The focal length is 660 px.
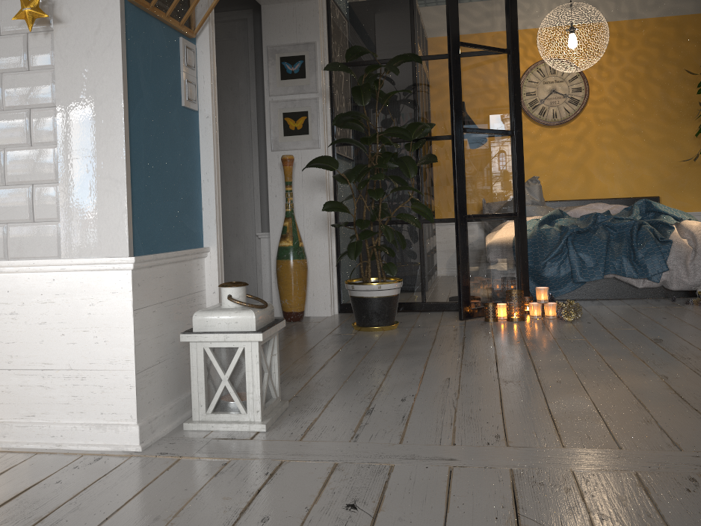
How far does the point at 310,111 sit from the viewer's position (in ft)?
15.0

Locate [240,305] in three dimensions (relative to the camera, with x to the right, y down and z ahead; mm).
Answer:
(-382, 145, 2308)

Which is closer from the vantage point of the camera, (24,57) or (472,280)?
(24,57)

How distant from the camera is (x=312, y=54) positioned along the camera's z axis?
4541 millimetres

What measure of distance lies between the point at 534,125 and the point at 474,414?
5.31 meters

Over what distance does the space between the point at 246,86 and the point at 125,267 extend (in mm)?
3290

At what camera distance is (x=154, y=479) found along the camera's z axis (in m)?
1.85

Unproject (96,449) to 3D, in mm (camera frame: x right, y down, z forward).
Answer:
(-782, 572, 2091)

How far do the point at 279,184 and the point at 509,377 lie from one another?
244cm

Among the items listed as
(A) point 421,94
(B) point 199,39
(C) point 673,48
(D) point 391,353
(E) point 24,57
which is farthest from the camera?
(C) point 673,48

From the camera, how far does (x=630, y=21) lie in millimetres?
6726

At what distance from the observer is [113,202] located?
2023 millimetres

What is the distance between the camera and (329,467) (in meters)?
1.88

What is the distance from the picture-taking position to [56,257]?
2075 millimetres

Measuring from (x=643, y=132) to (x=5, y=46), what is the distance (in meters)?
6.34

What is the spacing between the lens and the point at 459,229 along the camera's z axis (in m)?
4.16

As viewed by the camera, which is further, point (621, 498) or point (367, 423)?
point (367, 423)

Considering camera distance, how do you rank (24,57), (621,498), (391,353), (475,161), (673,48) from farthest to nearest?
(673,48) → (475,161) → (391,353) → (24,57) → (621,498)

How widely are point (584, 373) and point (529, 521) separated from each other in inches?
55.8

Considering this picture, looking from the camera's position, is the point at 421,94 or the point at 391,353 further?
the point at 421,94

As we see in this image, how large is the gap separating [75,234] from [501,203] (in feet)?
9.83

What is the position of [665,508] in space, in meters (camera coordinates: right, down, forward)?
(0.72, 0.56, 1.56)

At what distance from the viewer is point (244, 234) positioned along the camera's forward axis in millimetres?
5136
